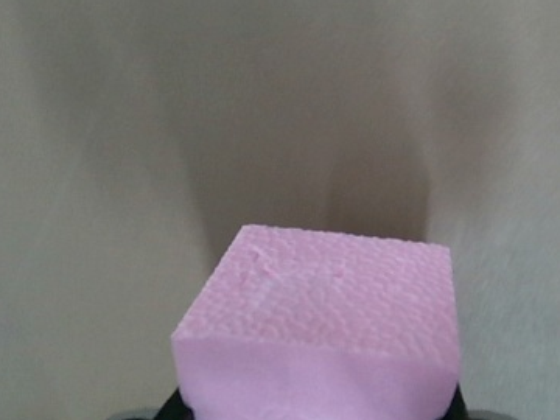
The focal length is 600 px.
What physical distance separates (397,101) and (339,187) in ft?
0.107

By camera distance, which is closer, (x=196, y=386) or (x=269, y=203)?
(x=196, y=386)

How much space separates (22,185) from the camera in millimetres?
214

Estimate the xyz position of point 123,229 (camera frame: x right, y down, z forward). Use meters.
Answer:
(-0.052, 0.006, 0.211)

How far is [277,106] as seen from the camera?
0.187m

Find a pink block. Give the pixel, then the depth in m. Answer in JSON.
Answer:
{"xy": [327, 322], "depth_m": 0.130}

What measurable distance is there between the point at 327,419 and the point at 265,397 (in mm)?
14

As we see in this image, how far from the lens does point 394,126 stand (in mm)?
181

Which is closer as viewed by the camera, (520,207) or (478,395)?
(520,207)

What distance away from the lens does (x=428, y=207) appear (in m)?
0.187

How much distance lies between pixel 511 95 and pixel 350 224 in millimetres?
64

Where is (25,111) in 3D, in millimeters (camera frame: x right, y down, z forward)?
(-81, -32, 205)

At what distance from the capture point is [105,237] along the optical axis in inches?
8.41

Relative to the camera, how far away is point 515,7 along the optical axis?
0.536 ft

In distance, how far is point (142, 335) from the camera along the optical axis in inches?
8.77

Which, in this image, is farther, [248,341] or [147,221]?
[147,221]

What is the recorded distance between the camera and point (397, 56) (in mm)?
175
